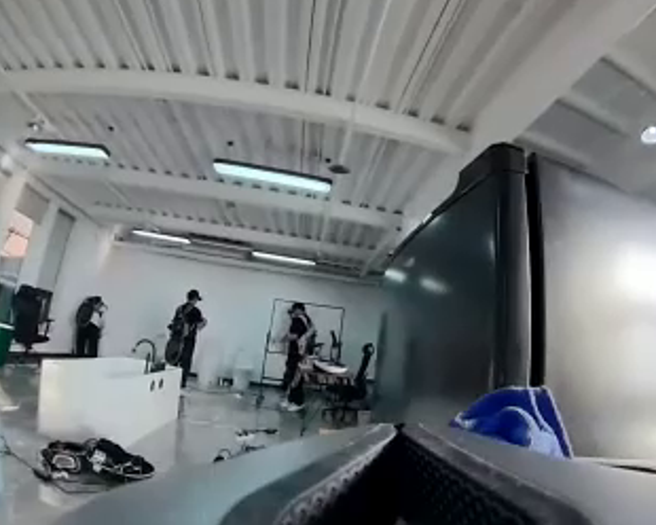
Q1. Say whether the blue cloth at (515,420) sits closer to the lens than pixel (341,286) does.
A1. yes

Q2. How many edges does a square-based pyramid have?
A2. A square-based pyramid has eight edges.

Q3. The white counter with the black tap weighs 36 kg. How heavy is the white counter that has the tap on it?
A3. 36 kg

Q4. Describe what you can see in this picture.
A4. A bright, white-walled room with a ribbed ceiling and a glossy floor holds several standing people in dark clothes, a white counter with a black tap, and a large metallic unit close by on the right.

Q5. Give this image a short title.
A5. People at work in a bright white workshop

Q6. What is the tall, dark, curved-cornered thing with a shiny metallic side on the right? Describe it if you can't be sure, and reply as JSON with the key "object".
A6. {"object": "large metallic appliance or cabinet, possibly a refrigerator"}

